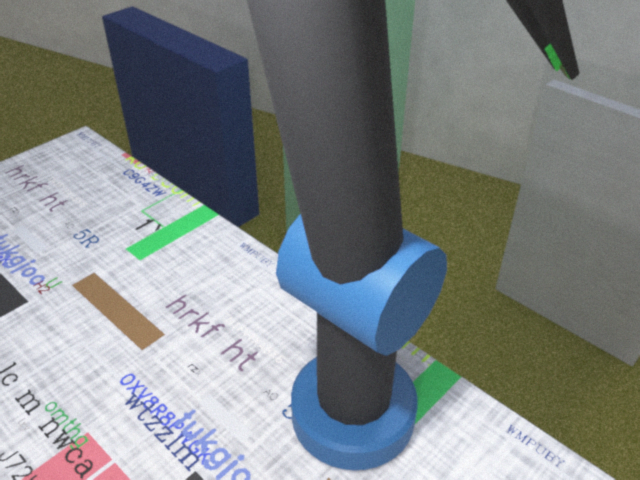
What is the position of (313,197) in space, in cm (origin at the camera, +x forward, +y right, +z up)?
(38.6, -0.4, 2.5)

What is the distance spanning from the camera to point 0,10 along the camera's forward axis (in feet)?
11.092

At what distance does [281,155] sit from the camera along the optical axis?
262.6cm

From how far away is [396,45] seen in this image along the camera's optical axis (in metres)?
1.648

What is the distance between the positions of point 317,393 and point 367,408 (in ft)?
0.179

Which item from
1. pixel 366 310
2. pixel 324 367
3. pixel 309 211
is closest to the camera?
pixel 309 211

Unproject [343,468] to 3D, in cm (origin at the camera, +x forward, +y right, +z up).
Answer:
(56.0, 2.0, -19.5)

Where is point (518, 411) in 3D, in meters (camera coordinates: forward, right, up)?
(1.708, 0.517, -0.447)

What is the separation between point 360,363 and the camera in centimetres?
50.5

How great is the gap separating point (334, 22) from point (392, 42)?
4.606 feet

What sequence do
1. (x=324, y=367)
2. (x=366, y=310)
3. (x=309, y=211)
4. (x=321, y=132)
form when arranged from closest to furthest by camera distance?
(x=321, y=132)
(x=309, y=211)
(x=366, y=310)
(x=324, y=367)

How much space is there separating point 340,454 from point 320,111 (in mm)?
326

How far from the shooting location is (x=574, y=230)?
5.695 feet

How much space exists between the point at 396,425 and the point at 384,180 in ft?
0.861

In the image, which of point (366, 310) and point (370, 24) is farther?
point (366, 310)

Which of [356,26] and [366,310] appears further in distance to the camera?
[366,310]

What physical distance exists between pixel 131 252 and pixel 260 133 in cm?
202.8

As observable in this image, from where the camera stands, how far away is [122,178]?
894mm

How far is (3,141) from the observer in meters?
2.702

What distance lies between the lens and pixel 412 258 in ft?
1.429

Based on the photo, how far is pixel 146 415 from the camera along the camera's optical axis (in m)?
0.606

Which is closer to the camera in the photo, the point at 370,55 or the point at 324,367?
the point at 370,55

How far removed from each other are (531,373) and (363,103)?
1.632 m
